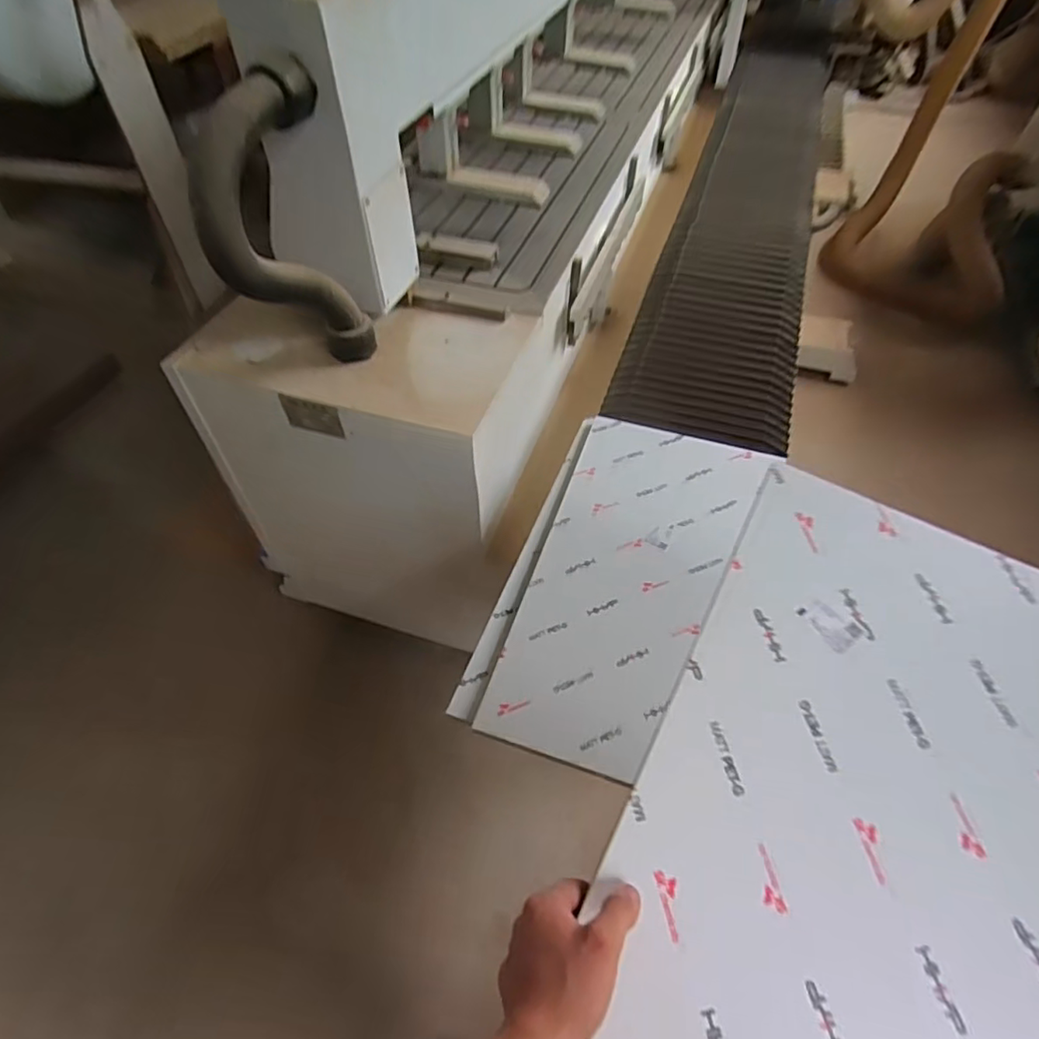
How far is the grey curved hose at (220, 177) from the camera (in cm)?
80.4
